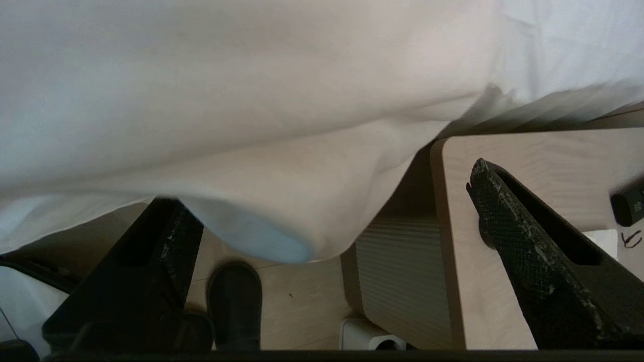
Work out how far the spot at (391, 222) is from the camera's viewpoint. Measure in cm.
About 64.2 centimeters from the camera.
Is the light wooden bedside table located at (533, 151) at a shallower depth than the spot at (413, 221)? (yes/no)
yes
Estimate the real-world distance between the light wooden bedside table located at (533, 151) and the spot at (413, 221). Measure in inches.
That's roughly 9.0 inches.
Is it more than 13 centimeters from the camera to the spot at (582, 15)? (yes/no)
yes
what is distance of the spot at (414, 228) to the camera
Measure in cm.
Around 57.6 centimeters.
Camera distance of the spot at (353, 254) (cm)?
78.9 centimeters or so.
